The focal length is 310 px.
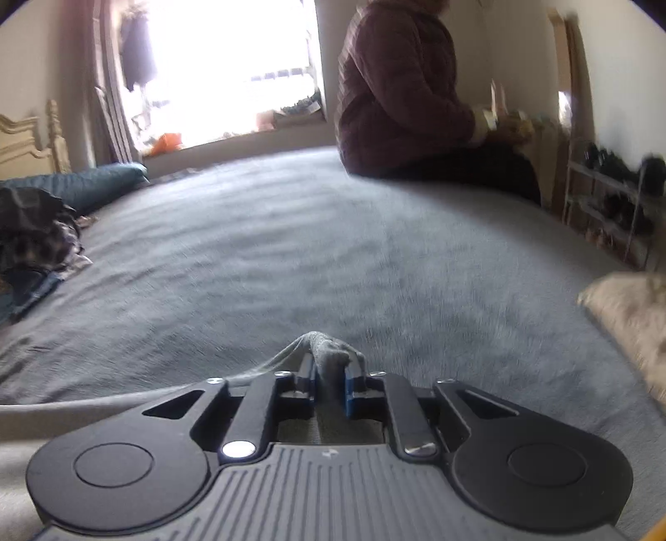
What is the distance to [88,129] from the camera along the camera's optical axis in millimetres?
1493

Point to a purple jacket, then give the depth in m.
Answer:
(400,96), 0.594 m

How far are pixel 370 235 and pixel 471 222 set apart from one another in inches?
6.29

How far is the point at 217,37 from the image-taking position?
191.6cm

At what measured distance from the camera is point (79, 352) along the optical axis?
0.238 m

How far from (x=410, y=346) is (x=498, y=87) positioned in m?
1.489

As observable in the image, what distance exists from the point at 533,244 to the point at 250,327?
35.6cm

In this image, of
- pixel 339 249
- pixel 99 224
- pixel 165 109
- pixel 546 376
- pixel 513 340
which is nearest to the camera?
pixel 546 376

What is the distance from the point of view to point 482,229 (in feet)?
1.282

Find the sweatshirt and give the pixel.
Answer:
(83, 410)

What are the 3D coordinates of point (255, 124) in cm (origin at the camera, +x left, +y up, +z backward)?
(59.4, 126.5, -218.5)

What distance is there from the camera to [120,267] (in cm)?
43.0

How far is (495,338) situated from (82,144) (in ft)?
8.078

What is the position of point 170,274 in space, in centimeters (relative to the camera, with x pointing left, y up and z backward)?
(21.1, 1.1, -37.2)

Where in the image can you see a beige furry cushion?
(624, 308)

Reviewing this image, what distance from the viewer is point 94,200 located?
1.020 m

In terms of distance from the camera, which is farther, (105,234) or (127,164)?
(127,164)

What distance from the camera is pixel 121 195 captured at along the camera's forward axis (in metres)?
1.188

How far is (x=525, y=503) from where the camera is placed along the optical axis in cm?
3.5

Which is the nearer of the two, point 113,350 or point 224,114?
point 113,350
